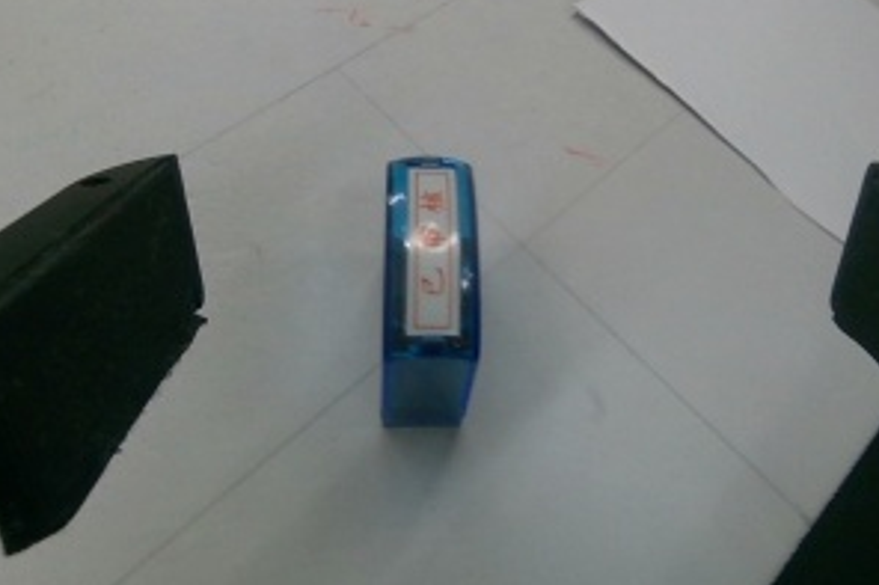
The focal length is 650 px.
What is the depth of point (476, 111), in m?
0.220
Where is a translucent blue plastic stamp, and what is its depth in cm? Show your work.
Pixel: (432, 200)
Edges: (384, 291), (479, 294)
Size in pixels = √((479 − 384)² + (294 − 291)²) = 95 px
Physical size ≈ 1.9 cm
Depth = focal length × physical size / size in pixels = 650 × 1.9 / 95 = 13.0 cm
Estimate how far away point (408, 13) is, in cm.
23.8
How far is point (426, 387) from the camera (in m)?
0.139
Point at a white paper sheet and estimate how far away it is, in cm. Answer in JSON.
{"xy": [824, 90], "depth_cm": 24.0}
